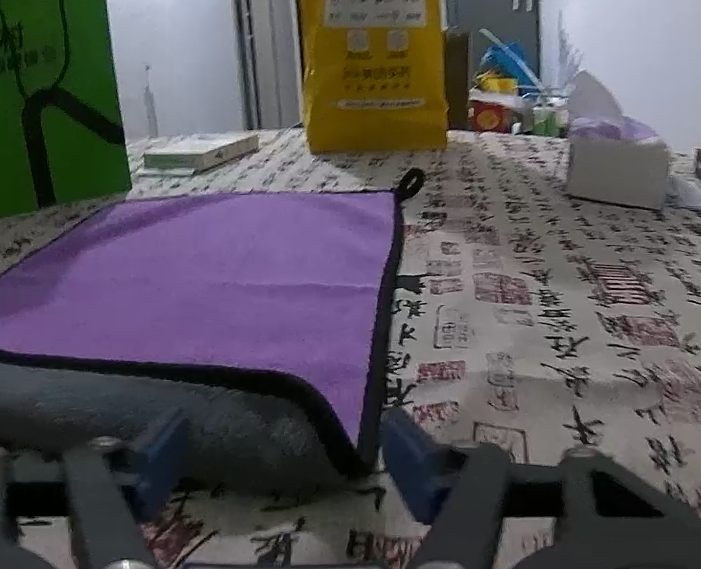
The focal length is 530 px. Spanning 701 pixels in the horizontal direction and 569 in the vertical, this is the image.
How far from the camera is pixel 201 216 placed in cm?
43.4

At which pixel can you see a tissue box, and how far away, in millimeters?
(619, 164), 439 millimeters

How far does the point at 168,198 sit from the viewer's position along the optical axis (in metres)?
0.49

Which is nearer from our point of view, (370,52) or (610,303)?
(610,303)

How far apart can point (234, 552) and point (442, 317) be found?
17.2 cm

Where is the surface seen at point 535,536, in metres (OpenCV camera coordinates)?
(0.061, 0.079, 0.150)

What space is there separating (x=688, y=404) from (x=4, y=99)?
24.85 inches

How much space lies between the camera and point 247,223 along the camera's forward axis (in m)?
0.41

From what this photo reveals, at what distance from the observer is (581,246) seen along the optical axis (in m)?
0.37

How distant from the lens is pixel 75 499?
2.61 inches

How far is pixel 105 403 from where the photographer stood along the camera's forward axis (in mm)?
182

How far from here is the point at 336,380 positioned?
22.9cm

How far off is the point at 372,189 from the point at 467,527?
425 mm

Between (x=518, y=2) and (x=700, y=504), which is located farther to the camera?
(x=518, y=2)

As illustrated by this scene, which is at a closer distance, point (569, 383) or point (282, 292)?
point (569, 383)

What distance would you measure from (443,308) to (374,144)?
0.41m

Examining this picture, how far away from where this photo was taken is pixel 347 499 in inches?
6.66

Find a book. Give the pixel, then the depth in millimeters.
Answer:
(200,153), 595 millimeters

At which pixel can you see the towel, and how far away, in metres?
(214, 271), 0.334 metres

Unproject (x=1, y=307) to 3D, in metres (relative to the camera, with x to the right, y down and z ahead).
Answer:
(-0.230, 0.014, 0.298)
